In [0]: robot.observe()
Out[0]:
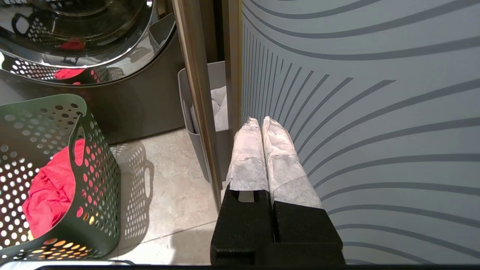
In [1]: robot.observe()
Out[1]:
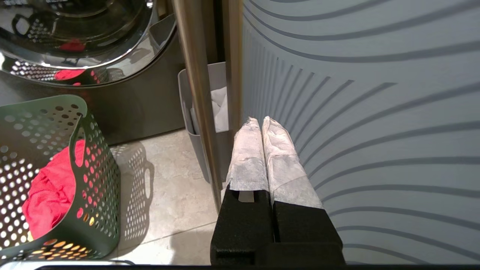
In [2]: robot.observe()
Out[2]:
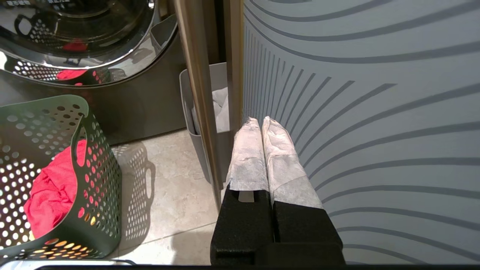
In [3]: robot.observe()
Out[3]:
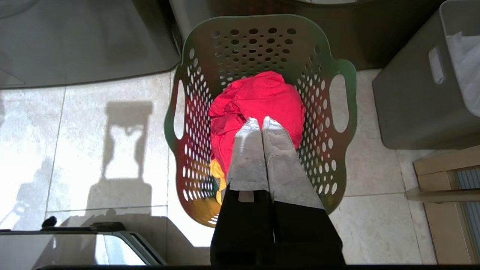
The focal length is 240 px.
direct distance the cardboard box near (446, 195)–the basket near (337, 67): 37.7 cm
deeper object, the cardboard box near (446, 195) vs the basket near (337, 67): the cardboard box
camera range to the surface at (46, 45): 58.1 cm
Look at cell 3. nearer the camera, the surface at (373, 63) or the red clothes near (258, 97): the red clothes near (258, 97)
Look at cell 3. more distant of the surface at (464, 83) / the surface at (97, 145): the surface at (97, 145)
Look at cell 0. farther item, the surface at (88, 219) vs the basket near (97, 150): the basket near (97, 150)
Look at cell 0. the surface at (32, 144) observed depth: 70.3 cm
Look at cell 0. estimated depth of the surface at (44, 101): 63.4 cm
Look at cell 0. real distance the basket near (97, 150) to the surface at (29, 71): 25.0 cm
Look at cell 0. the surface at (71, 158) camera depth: 51.9 cm
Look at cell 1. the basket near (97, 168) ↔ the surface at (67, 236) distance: 18.5 cm
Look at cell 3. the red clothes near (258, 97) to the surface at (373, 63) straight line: 40.1 cm
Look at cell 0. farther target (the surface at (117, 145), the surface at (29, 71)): the surface at (117, 145)
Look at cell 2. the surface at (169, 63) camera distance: 69.7 cm
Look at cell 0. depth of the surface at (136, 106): 77.9 cm
